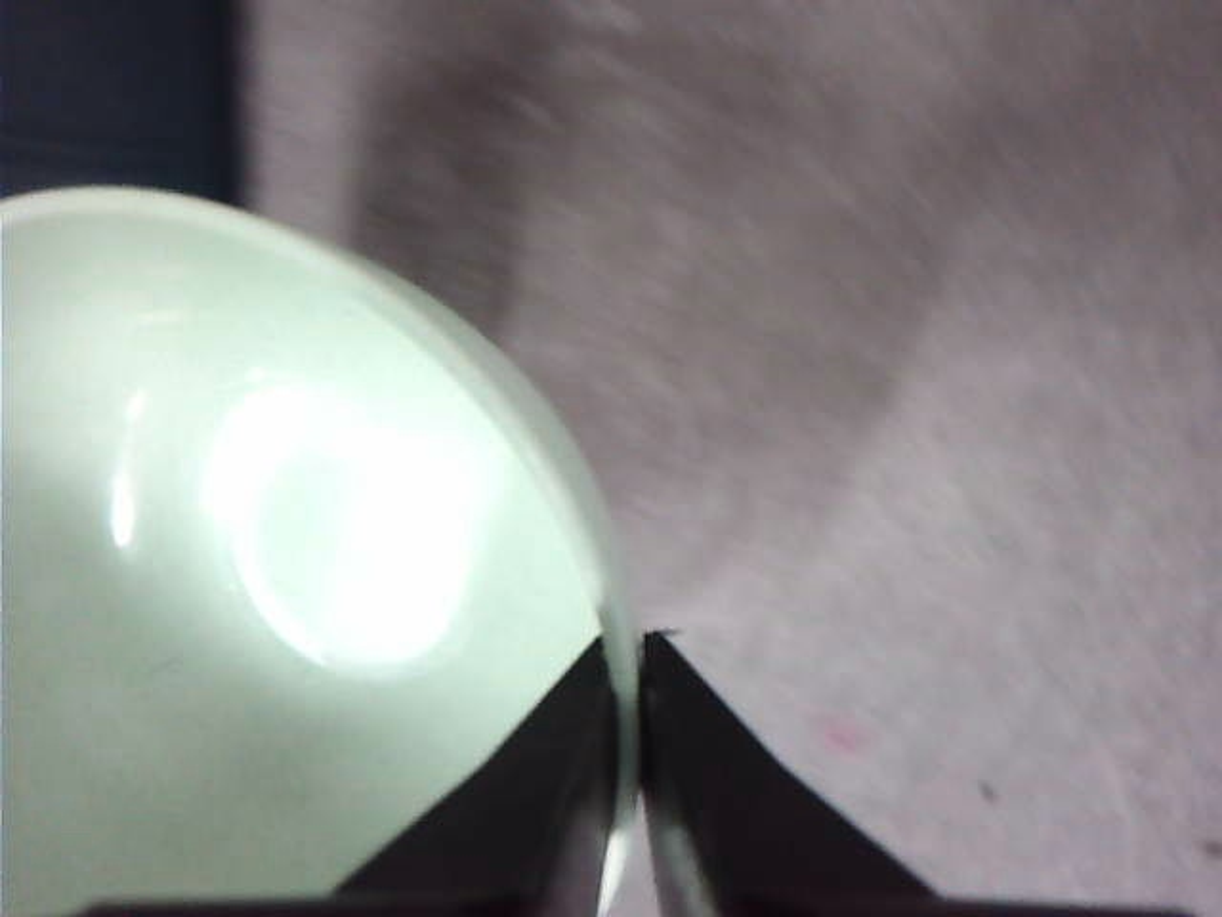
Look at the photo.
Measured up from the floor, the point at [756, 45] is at 0.000m.
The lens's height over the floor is 0.200m.
